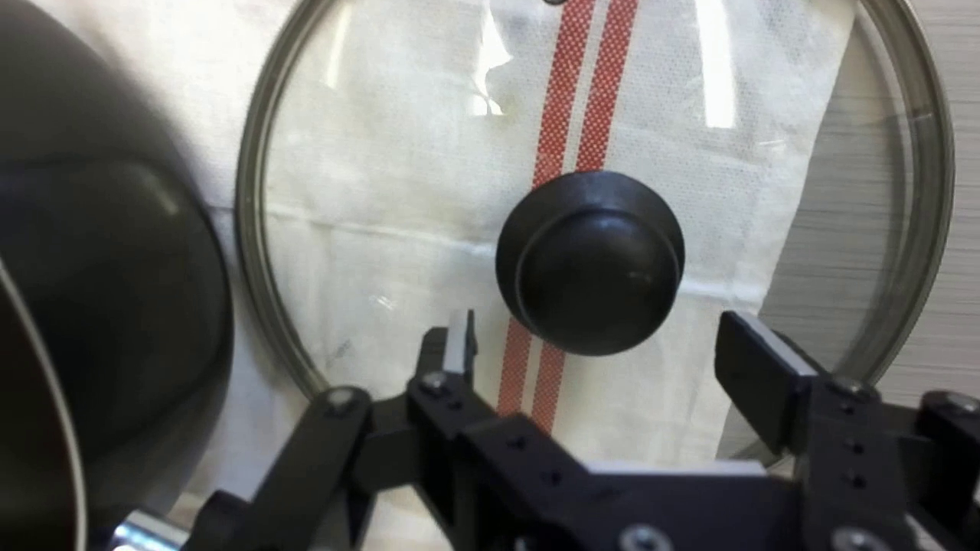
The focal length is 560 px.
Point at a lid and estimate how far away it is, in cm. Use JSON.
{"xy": [600, 268], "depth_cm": 15.7}
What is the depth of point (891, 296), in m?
0.214
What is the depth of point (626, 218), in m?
0.156
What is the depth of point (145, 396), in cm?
13.4
